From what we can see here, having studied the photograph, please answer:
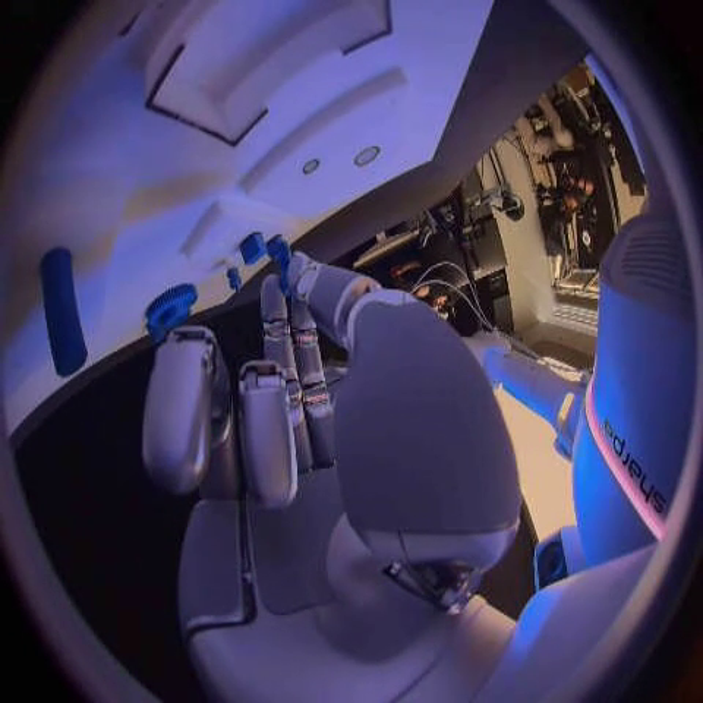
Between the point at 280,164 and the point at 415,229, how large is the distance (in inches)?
62.59

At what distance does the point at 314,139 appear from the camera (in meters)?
0.088

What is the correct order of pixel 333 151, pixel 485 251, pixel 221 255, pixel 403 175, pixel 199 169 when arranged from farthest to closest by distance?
pixel 485 251
pixel 403 175
pixel 221 255
pixel 333 151
pixel 199 169

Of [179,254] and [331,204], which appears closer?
[179,254]

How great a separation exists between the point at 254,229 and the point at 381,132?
123 millimetres

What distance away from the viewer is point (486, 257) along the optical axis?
113.8 centimetres

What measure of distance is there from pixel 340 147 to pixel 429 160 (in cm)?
16.3

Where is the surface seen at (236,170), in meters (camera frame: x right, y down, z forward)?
(-0.062, -0.081, 0.083)

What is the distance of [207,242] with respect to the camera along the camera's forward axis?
0.406 ft

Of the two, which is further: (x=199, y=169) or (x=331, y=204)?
(x=331, y=204)

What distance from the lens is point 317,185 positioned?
5.61 inches

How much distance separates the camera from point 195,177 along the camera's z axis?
6.7 centimetres

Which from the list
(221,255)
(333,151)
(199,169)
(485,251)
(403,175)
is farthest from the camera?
(485,251)

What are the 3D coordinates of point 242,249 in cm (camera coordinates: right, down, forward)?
(-9.8, -7.5, 16.1)

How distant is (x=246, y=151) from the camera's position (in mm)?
76

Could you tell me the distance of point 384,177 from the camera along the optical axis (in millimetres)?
192

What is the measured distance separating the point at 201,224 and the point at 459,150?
29.9cm

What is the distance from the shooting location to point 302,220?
20.3 cm

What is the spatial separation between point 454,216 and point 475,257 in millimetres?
845

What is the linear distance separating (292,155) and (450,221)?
0.642m

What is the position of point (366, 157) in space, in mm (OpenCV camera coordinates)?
(16, -126, 132)

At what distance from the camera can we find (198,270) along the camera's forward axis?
0.156 metres

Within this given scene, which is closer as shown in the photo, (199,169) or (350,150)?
(199,169)
